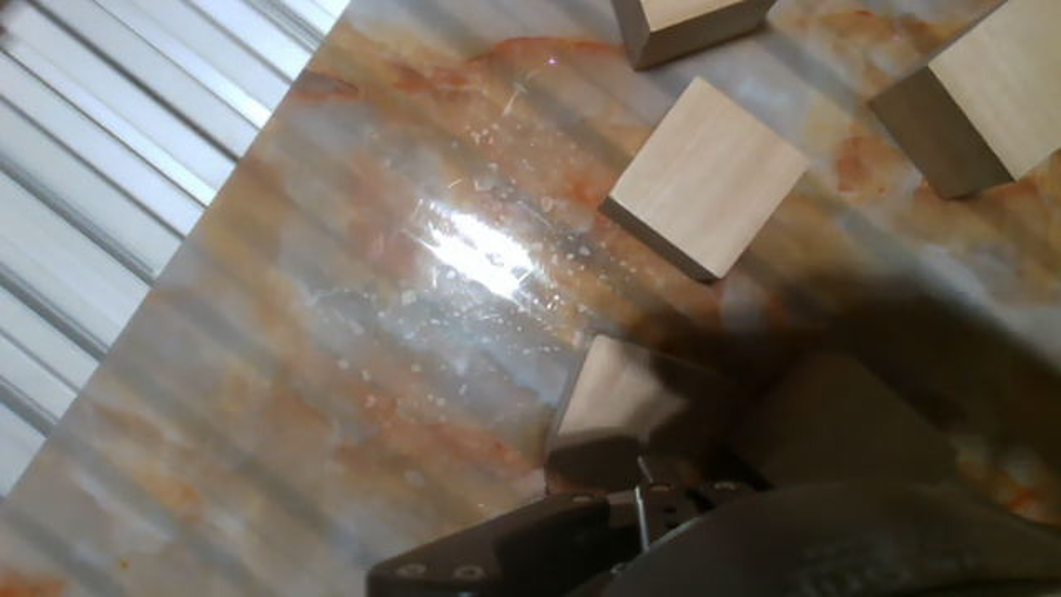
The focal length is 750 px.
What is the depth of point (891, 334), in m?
0.36
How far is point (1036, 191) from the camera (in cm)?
36.4
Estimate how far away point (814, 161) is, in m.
0.36
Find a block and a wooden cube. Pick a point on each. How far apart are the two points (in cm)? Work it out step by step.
Block: at (708, 179), depth ≈ 30.6 cm
Wooden cube: at (672, 27), depth ≈ 31.2 cm
Gap in the image plane ≈ 6.6 cm
Depth gap = 31.2 − 30.6 = 0.6 cm
Straight-line distance = √(gap in the image plane² + depth gap²) = √(6.6² + 0.6²) = 6.6 cm
